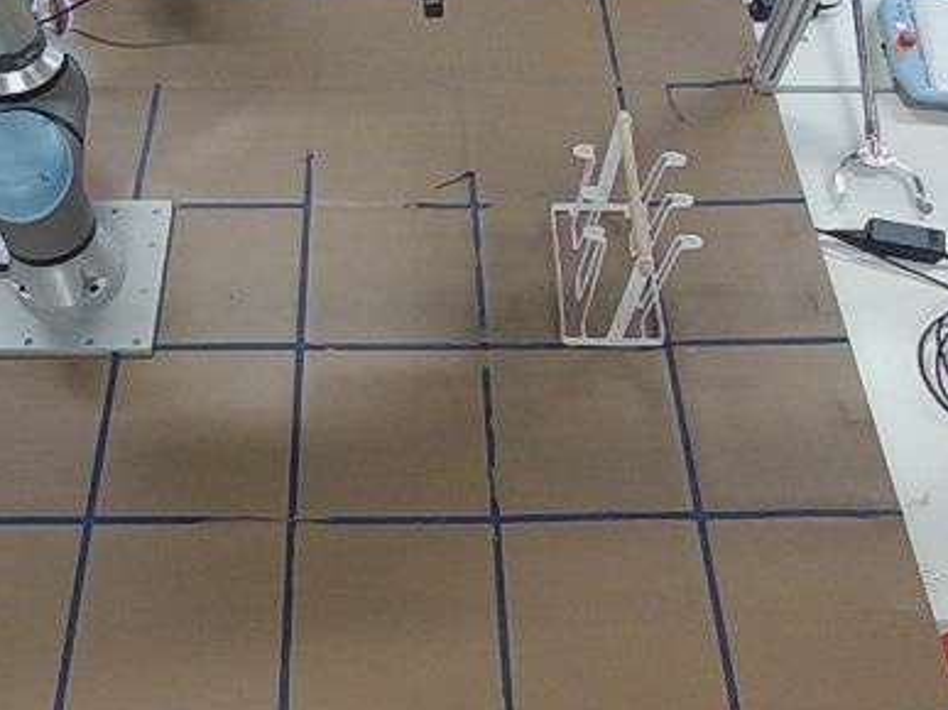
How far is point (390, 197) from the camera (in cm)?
130.4
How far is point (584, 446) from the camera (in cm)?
110.6
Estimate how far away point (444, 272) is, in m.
1.236
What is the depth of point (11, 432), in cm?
112.0
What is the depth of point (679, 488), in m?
1.076
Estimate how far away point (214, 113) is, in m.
1.389
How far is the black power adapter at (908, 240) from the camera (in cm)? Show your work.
Actual size ≈ 11.4 cm
Edges: (869, 234), (947, 245)
Size in pixels = √((947 - 869)² + (245 - 234)²) = 79 px
Focal length ≈ 900 px
Depth = focal length · actual size / size in pixels = 900 · 11.4 / 79 = 129.9 cm
